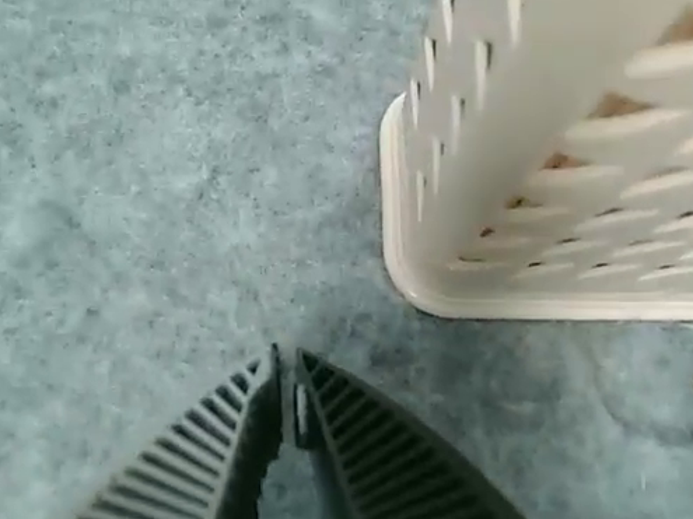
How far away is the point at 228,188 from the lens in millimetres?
161

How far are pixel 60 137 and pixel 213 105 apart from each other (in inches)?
1.54

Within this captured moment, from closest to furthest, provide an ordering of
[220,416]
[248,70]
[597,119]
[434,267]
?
[597,119] → [220,416] → [434,267] → [248,70]

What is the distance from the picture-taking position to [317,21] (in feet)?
0.581

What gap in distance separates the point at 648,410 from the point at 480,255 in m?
0.061

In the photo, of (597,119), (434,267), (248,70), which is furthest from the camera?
(248,70)

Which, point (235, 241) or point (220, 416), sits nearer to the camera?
point (220, 416)

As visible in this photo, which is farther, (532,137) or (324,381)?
(324,381)

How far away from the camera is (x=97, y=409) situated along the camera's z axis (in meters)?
0.142

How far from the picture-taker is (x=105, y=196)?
0.519ft

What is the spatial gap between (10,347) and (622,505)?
0.474 feet

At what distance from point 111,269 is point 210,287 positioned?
2.4 cm

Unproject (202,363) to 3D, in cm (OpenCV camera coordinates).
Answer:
(-3.4, 2.4, 14.7)

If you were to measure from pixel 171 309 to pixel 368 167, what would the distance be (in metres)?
0.061

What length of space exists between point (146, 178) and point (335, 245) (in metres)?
0.051

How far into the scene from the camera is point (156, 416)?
0.468ft

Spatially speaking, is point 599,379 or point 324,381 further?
point 599,379

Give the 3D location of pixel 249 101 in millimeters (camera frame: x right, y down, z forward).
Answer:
(-26, -42, 169)

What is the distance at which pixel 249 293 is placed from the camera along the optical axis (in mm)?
152

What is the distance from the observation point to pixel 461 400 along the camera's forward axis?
0.485 ft

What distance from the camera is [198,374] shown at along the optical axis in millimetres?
146

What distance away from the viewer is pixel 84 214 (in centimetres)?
15.6

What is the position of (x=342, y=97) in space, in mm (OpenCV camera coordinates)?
(-1, -44, 171)
